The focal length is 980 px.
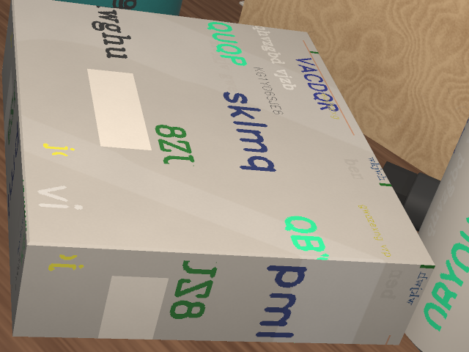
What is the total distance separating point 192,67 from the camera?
41.9 cm

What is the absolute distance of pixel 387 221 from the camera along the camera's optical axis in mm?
358

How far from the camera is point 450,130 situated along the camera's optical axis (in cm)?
45.6

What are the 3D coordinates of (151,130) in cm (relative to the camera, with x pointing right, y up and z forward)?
(-3.1, 1.7, 37.0)

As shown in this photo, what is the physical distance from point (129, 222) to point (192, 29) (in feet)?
0.498

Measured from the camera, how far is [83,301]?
12.61 inches

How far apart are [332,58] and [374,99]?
0.030 metres

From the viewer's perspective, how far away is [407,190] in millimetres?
430

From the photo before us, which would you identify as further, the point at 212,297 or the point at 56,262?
the point at 212,297

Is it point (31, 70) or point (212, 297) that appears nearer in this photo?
point (212, 297)

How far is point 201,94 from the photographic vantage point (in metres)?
0.402

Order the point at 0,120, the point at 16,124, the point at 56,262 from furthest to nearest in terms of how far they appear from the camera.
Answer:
the point at 0,120 → the point at 16,124 → the point at 56,262

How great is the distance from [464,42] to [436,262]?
0.436ft

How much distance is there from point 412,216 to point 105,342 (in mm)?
157

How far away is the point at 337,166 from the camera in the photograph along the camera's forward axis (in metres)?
0.382

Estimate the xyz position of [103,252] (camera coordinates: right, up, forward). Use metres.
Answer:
(-0.041, -0.024, 0.310)

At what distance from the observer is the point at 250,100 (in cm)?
40.8
